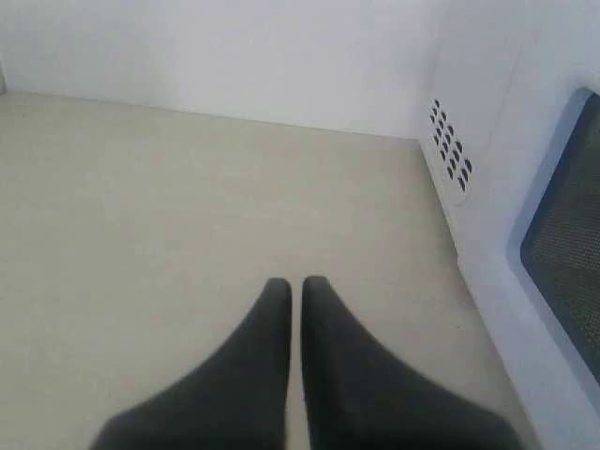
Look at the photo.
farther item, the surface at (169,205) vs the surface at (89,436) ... surface at (169,205)
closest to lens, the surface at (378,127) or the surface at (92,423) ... surface at (92,423)
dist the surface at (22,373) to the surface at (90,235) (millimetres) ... 138
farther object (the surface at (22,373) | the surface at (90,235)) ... surface at (90,235)
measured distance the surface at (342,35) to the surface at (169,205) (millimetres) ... 303
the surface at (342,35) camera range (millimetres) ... 571
